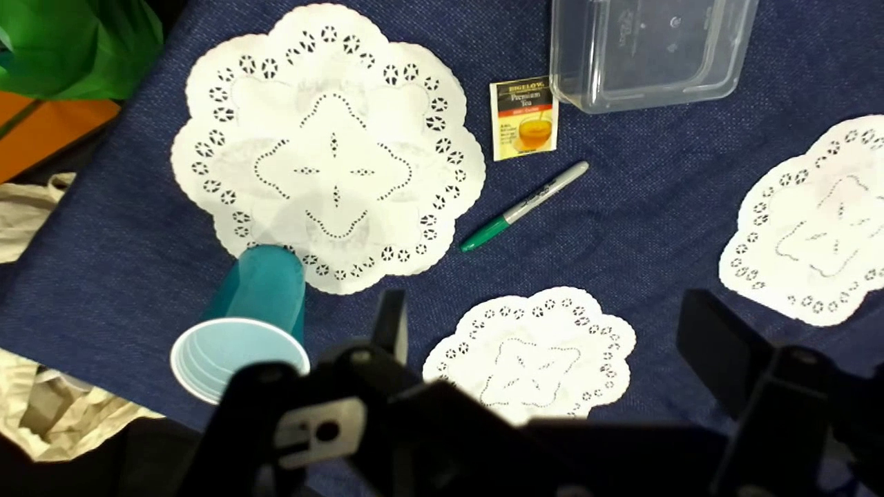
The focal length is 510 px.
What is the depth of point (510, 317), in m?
0.53
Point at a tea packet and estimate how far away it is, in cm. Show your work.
Pixel: (525, 119)
Edge pixels: (519, 80), (529, 154)
Span in pixels = sqrt((529 - 519)^2 + (154 - 80)^2) = 75 px
Physical span ≈ 6.1 cm
Depth = focal length * physical span / span in pixels = 510 * 6.1 / 75 = 41.5 cm
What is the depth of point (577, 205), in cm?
46.4
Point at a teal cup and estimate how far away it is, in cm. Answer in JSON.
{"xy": [257, 307], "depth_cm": 36.8}
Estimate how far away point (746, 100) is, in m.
0.43
